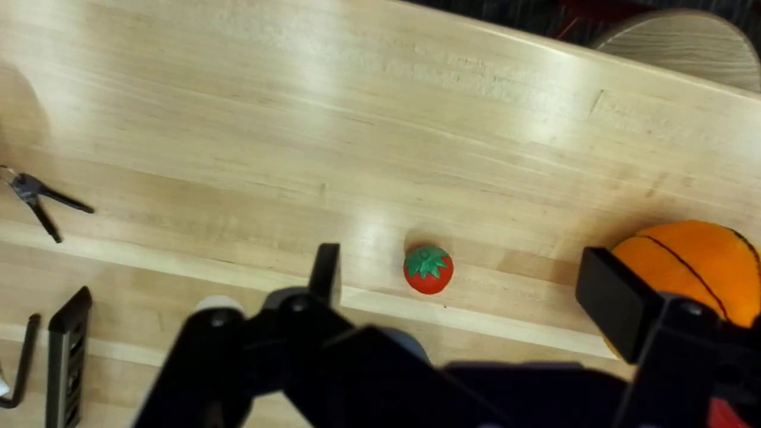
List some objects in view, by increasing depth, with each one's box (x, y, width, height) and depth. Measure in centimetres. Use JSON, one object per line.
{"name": "orange plush basketball", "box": [613, 221, 148, 107], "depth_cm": 32.7}
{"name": "red toy tomato", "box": [404, 246, 50, 49], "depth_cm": 37.6}
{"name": "round wooden stool", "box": [590, 9, 171, 83], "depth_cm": 63.4}

